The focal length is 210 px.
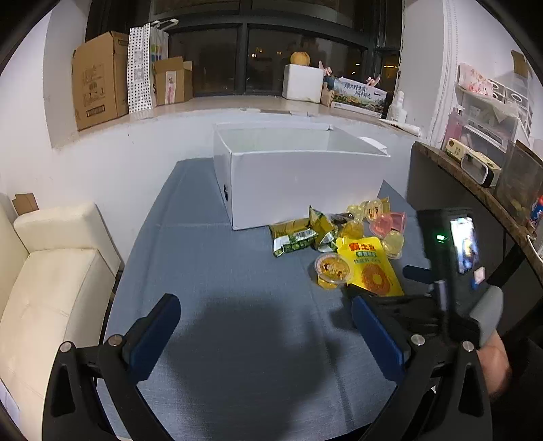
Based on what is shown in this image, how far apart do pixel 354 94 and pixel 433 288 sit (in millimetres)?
956

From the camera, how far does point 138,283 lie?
223 millimetres

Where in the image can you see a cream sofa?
[51, 271]

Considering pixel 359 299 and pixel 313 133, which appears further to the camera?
pixel 313 133

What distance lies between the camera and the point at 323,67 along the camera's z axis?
83.6cm

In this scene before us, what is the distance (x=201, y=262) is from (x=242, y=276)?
2.32 inches

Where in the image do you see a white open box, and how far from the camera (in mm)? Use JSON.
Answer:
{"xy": [299, 180], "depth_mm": 283}

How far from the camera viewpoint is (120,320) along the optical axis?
0.597 ft

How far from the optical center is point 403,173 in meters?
0.707

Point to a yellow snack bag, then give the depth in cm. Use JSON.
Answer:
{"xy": [372, 268], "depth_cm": 24.9}

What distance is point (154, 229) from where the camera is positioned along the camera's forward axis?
29.9 cm

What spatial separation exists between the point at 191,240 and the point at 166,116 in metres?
0.421

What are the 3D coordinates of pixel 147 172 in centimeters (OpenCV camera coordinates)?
(-37.7, -19.6, 55.6)

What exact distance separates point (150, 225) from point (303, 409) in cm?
33.3

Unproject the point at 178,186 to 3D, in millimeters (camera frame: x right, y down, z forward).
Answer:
(-187, -102, 402)

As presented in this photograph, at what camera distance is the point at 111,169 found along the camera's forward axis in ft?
1.691

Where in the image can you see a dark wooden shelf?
(475,190)

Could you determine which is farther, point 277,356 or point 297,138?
point 297,138

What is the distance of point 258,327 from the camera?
20.2cm

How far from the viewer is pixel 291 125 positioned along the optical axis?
0.421 m

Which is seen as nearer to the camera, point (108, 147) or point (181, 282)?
point (181, 282)
